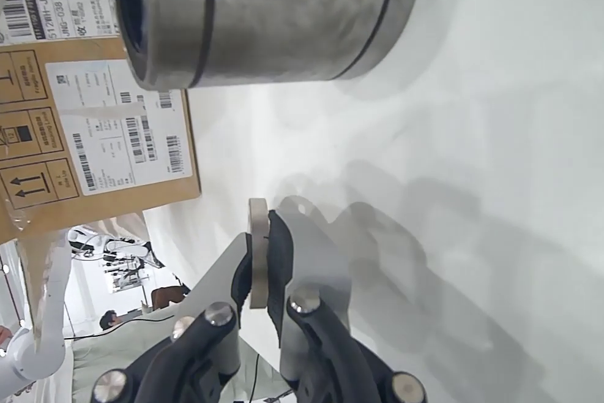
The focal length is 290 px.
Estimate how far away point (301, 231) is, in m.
0.109
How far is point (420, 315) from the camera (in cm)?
10.7
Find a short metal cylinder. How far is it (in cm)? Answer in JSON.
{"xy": [266, 1], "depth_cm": 6.7}
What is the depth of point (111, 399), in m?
0.068
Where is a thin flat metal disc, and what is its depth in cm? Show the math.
Pixel: (256, 229)
Edge pixels: (259, 198), (260, 308)
Apparent size = √((260 - 259)² + (308 - 198)²) = 110 px
Physical size ≈ 4.6 cm
Distance from the camera = focal length · physical size / apparent size = 290 · 4.6 / 110 = 12.1 cm
